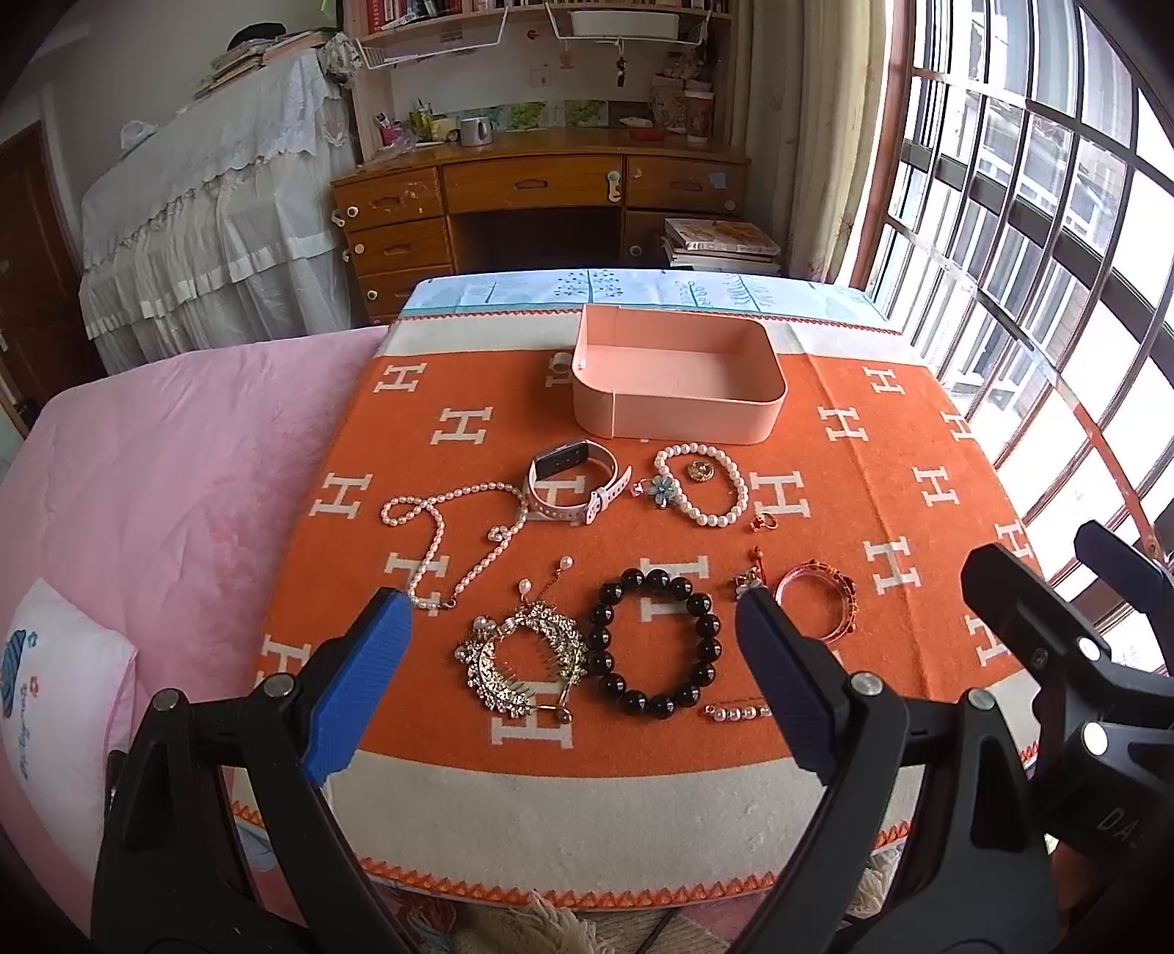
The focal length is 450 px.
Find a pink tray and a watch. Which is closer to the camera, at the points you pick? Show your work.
Pink tray: pixel (666, 376), depth ≈ 41.6 cm
Watch: pixel (560, 459), depth ≈ 33.5 cm
Depths: 33.5 < 41.6
Closer: watch
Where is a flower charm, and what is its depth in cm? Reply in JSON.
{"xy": [662, 492], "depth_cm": 31.6}
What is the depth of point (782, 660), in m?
0.084
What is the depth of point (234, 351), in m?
0.739
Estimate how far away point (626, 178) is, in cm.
103.2
